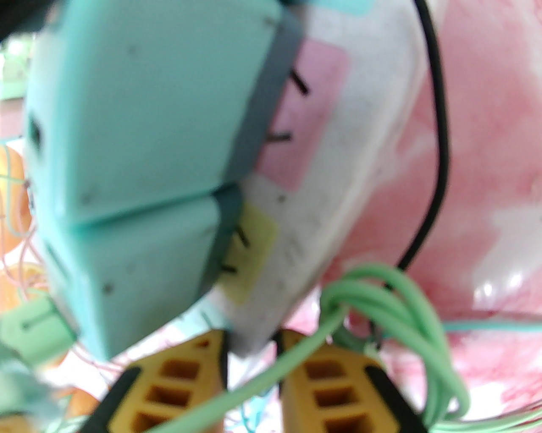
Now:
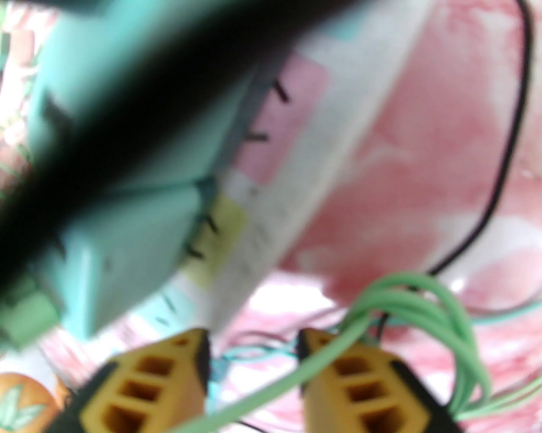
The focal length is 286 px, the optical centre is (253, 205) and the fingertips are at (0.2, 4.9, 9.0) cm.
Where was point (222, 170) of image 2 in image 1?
[245, 177]
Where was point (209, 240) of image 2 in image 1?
[240, 253]
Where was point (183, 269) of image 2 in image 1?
[219, 285]
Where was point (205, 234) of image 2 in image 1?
[236, 246]
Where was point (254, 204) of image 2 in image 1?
[282, 212]
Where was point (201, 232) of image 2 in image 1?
[232, 245]
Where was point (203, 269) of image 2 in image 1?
[238, 285]
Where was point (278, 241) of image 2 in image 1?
[312, 251]
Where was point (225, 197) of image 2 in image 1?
[252, 206]
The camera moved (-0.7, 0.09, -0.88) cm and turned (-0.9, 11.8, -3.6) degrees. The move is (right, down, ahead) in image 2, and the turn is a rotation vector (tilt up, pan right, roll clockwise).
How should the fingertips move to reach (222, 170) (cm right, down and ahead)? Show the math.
Same point in image 1: (245, 177)
Lens distortion: small
With the camera's turn undone = (245, 177) rotated by (0.9, -11.8, 3.6) degrees = (187, 169)
Disparity in x = 187 - 222 = -35 px
Pixels from centre = 187 - 253 = -66 px
Depth = (focal length * move right - pixels from centre * move ahead) / disparity = (286 * (-0.7) - (-66) * (-0.88)) / (-35) = (-200.2 - 58.08) / (-35) = -258.28 / (-35) = 7.4 cm
Right of the camera = (x - centre x) * depth / focal length = (222 - 253) * 7.4 / 286 = -0.8 cm
Down from the camera = (y - centre y) * depth / focal length = (170 - 205) * 7.4 / 286 = -0.9 cm
Offset = (right, down, depth) - fingertips = (-0.8, -0.9, 7.4) - (0.2, 4.9, 9.0) = (-1.0, -5.8, -1.6) cm
Between the fingers? no
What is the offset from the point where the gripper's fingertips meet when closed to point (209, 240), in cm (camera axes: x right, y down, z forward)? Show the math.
Same point in image 1: (240, 253)
Lens distortion: small
With the camera's turn undone = (240, 253) rotated by (0.9, -11.8, 3.6) degrees = (177, 247)
Disparity in x = 177 - 209 = -32 px
Pixels from centre = 177 - 253 = -76 px
Depth = (focal length * move right - pixels from centre * move ahead) / disparity = (286 * (-0.7) - (-76) * (-0.88)) / (-32) = (-200.2 - 66.88) / (-32) = -267.08 / (-32) = 8.3 cm
Right of the camera = (x - centre x) * depth / focal length = (209 - 253) * 8.3 / 286 = -1.3 cm
Down from the camera = (y - centre y) * depth / focal length = (240 - 205) * 8.3 / 286 = 1.0 cm
Offset = (right, down, depth) - fingertips = (-1.3, 1.0, 8.3) - (0.2, 4.9, 9.0) = (-1.5, -3.9, -0.7) cm
Between the fingers? no
